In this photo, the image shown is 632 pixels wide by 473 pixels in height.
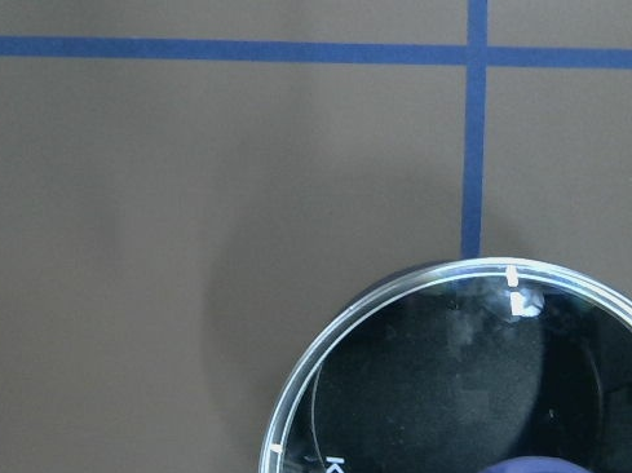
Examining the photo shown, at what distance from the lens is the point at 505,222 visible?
0.305 m

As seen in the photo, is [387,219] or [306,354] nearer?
[306,354]

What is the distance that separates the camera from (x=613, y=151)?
301 millimetres

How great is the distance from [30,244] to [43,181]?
0.109ft

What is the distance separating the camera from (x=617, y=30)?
0.980 ft

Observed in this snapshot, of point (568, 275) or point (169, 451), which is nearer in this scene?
point (568, 275)

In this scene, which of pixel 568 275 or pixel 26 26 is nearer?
pixel 568 275

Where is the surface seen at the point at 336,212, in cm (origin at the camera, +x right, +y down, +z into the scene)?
(1.1, -1.2, 30.9)

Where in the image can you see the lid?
[508,376]

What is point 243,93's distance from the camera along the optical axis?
30.9 cm

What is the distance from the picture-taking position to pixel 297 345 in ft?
1.026

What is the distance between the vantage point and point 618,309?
8.68 inches

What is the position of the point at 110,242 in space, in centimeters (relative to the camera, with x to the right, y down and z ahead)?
(-10.5, 0.3, 31.5)

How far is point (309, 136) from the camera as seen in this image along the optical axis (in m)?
0.308

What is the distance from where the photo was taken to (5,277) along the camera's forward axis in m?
0.318

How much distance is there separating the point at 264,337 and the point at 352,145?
10.9 cm

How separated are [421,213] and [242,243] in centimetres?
9.4

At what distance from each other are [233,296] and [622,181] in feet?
0.688
